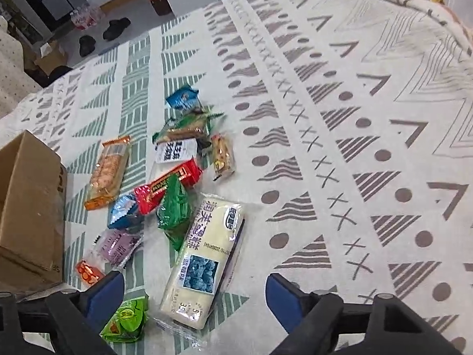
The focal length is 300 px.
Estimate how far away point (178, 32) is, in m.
0.53
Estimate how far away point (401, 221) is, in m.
0.21
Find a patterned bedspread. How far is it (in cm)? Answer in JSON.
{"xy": [360, 103], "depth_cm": 28.2}
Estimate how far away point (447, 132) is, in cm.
21.5
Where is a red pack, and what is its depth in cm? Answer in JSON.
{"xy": [150, 194], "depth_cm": 28.7}
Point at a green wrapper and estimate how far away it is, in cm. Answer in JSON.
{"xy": [175, 210], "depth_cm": 26.0}
